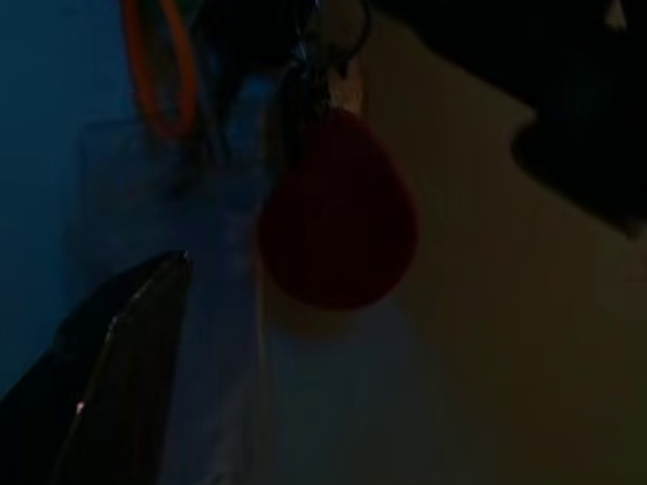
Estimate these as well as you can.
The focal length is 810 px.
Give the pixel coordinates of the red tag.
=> 336,215
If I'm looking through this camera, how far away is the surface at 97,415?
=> 8.0 cm
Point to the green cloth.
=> green cloth not found
